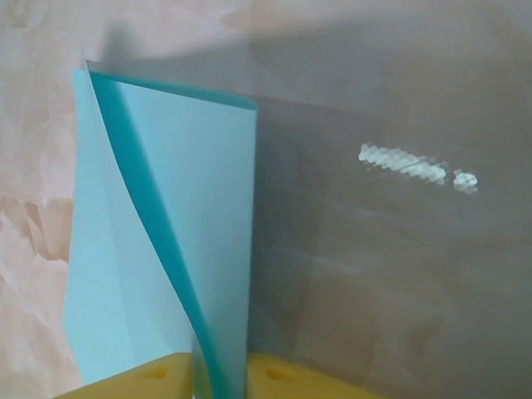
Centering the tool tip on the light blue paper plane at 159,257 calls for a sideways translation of 1.6 cm to the left.
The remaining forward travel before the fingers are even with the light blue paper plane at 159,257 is 2.8 cm.
